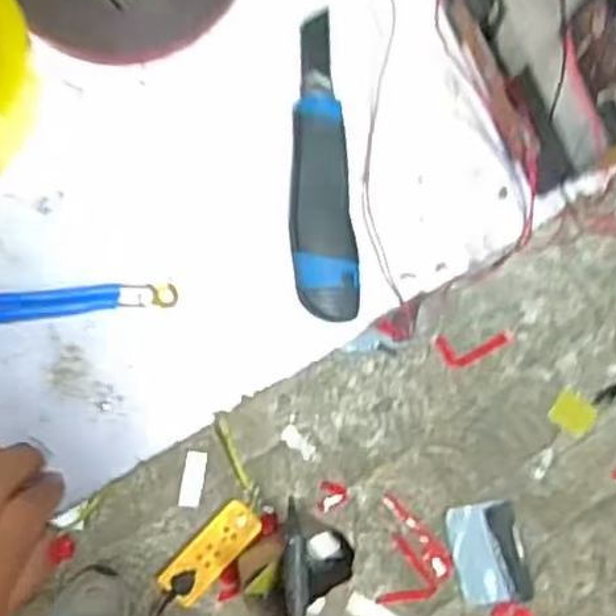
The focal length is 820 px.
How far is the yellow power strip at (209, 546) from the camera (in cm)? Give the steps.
Opposite edges: (244, 502), (163, 592)
Actual size ≈ 18.3 cm
Apparent size = √((244 - 163)² + (592 - 502)²) = 121 px
Distance from the camera = focal length · actual size / apparent size = 820 · 18.3 / 121 = 124.0 cm
